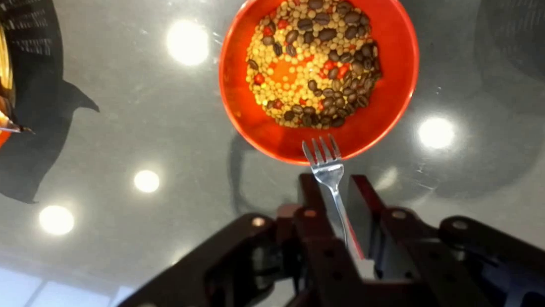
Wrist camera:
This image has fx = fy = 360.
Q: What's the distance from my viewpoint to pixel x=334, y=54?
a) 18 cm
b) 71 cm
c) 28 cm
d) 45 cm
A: c
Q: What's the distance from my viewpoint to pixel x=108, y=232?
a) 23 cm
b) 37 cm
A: b
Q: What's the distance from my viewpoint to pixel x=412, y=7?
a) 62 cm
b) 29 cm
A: b
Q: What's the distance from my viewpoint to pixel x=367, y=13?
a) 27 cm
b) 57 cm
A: a
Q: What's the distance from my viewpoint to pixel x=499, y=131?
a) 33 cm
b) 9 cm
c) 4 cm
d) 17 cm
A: a
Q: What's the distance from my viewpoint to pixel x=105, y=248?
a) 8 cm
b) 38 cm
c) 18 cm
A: b
